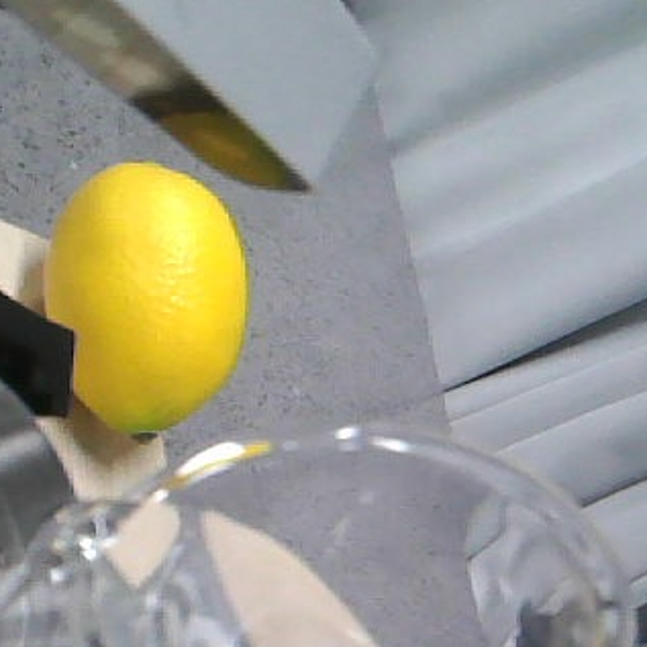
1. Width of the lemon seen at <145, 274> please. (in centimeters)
Around 6.1 centimeters across.
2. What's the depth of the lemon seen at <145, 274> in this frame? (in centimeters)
I'd say 29.3 centimeters.
